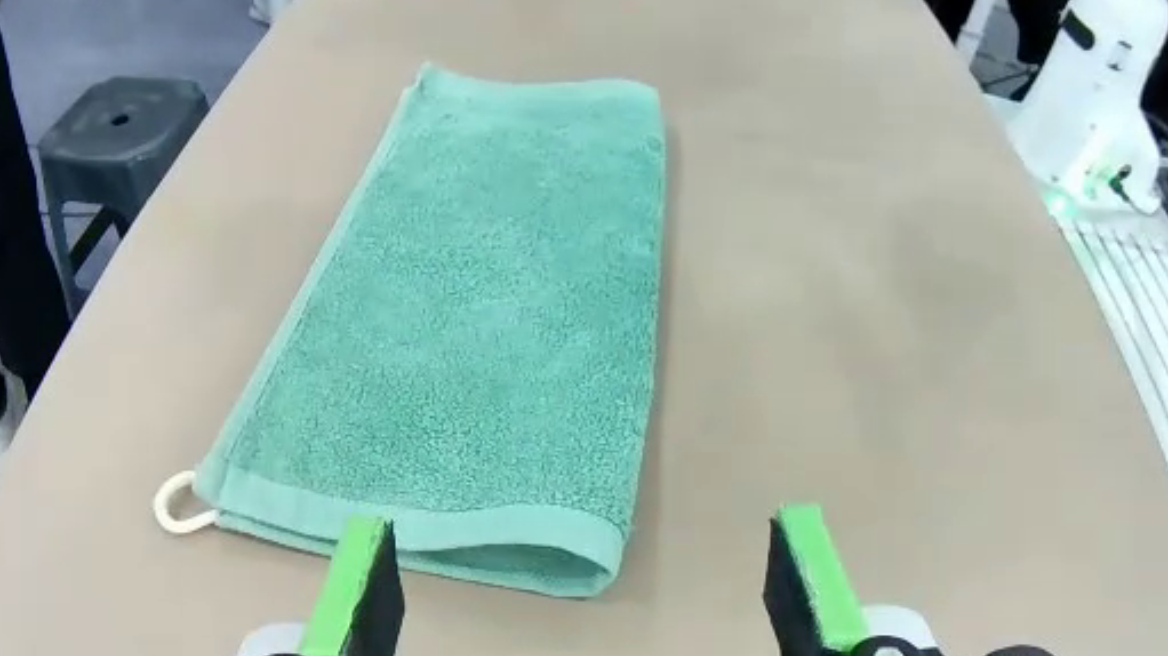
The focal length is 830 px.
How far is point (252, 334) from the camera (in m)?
0.381
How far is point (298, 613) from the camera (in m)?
0.290
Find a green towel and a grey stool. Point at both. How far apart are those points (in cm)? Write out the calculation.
Green towel: at (451, 385), depth ≈ 37.2 cm
Grey stool: at (115, 145), depth ≈ 120.2 cm
Offset in the image plane ≈ 78.1 cm
Depth offset = 120.2 - 37.2 = 83.0 cm
Total distance = sqrt(offset in the image plane^2 + depth offset^2) = sqrt(78.1^2 + 83.0^2) = 114.0 cm
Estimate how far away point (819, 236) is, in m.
0.484
